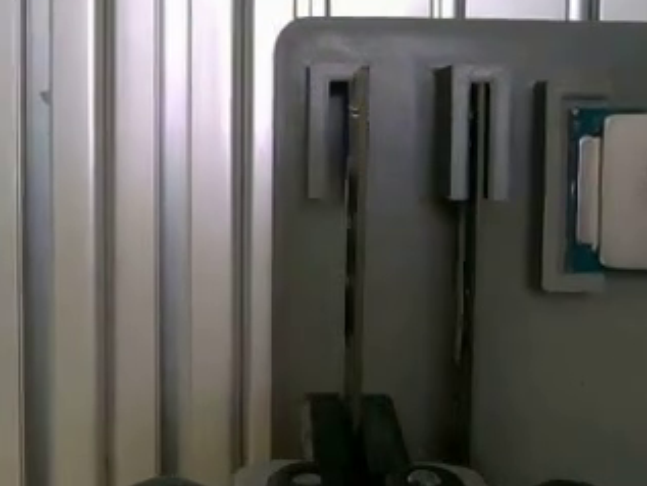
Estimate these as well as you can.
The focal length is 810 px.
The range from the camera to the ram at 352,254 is 9.0 in.
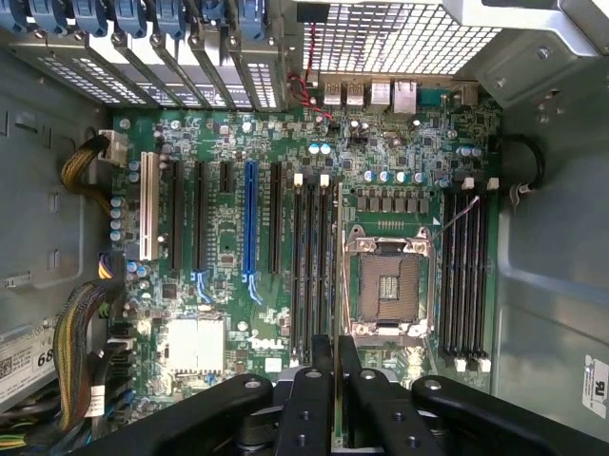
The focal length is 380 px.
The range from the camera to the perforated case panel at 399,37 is 8.5 in.
